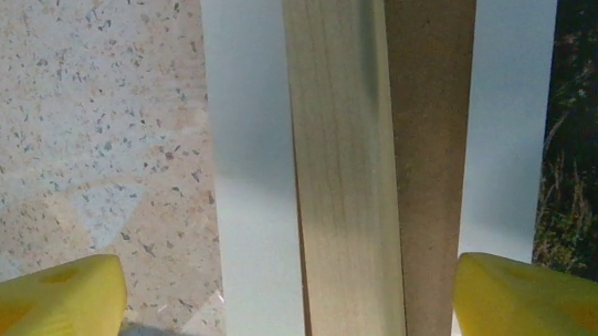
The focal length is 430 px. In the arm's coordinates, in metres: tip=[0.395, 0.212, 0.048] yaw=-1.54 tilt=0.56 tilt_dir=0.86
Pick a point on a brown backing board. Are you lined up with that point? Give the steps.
Brown backing board: at (429, 67)
Going straight down, the gripper lands at: (308, 254)
Gap right in the image ~ 0.024 m
Gap up in the image ~ 0.044 m
Image right, in the arm's axes = (cos(yaw), sin(yaw)) = (cos(-1.54), sin(-1.54)) = (0.031, -1.000)
Image up, in the arm's axes = (-sin(yaw), cos(yaw)) = (1.000, 0.031)
Move = gap right * image right + gap up * image up = 0.024 * (0.031, -1.000) + 0.044 * (1.000, 0.031) = (0.045, -0.023) m
Target = tip + move = (0.395, 0.212) + (0.045, -0.023) = (0.440, 0.189) m
Length of the move = sqrt(0.045**2 + (-0.023)**2) = 0.051 m
Lined up (within 0.02 m)? 0.051 >= 0.02, so no
